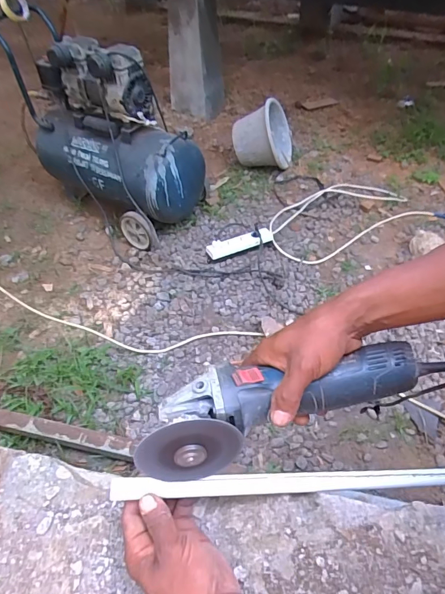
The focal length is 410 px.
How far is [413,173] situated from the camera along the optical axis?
1776 millimetres

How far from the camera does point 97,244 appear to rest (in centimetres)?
151.3

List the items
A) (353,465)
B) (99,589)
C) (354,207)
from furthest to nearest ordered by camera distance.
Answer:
1. (354,207)
2. (353,465)
3. (99,589)

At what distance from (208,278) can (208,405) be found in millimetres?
966

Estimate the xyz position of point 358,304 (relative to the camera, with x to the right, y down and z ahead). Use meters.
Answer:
(0.130, 0.007, 0.389)

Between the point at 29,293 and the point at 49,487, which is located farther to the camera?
the point at 29,293

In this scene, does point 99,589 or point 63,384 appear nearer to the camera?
point 99,589

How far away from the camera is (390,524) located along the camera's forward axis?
41.7cm

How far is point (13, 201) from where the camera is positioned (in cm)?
167.6

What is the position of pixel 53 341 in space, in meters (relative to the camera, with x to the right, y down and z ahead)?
(-0.496, 0.132, 1.208)

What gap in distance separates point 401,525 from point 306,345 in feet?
0.716

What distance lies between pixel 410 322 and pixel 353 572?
0.251 metres

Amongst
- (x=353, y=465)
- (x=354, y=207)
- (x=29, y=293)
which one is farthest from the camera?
(x=354, y=207)

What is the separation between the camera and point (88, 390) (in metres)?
1.059

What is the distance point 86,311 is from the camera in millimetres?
1298

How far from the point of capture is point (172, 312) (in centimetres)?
126.6

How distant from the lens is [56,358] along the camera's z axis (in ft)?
3.711

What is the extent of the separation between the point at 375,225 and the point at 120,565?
1.429 m

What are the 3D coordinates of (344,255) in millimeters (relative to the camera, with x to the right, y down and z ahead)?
(433, -145, 1452)

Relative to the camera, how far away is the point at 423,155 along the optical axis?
72.15 inches

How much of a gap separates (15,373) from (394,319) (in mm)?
1021

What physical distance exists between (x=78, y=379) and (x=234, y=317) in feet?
1.552

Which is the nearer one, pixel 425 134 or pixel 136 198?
pixel 136 198
